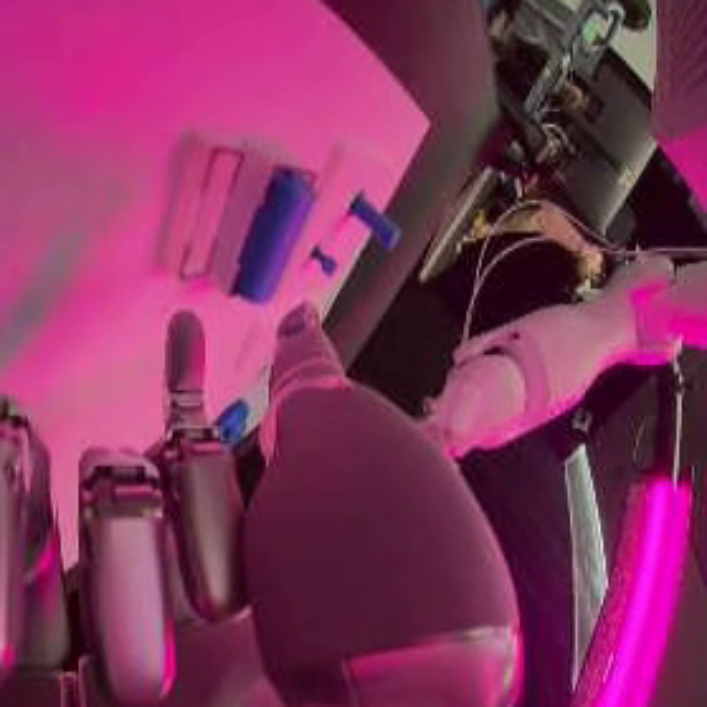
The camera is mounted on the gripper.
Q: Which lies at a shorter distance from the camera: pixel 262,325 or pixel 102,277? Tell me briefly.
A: Looking at pixel 262,325 and pixel 102,277, what sits nearer the lens is pixel 102,277.
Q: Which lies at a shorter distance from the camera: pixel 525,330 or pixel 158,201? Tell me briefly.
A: Looking at pixel 525,330 and pixel 158,201, what sits nearer the lens is pixel 158,201.
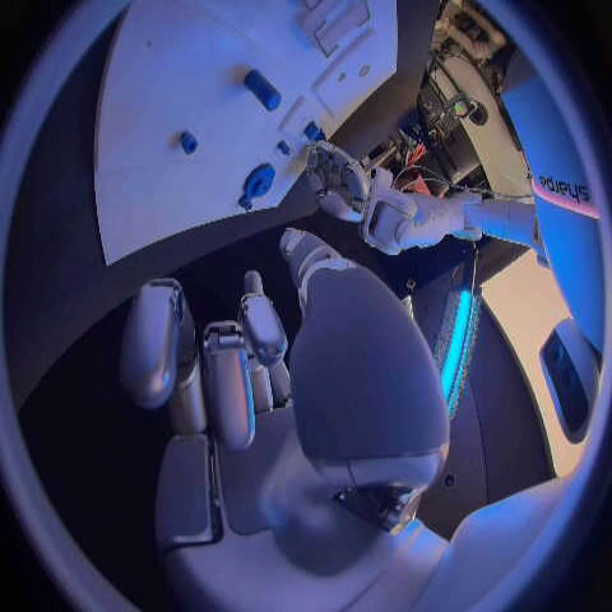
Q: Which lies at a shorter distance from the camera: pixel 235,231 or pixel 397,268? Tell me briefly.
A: Looking at pixel 235,231 and pixel 397,268, what sits nearer the lens is pixel 235,231.
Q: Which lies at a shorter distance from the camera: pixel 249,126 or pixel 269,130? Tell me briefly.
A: Looking at pixel 249,126 and pixel 269,130, what sits nearer the lens is pixel 249,126.
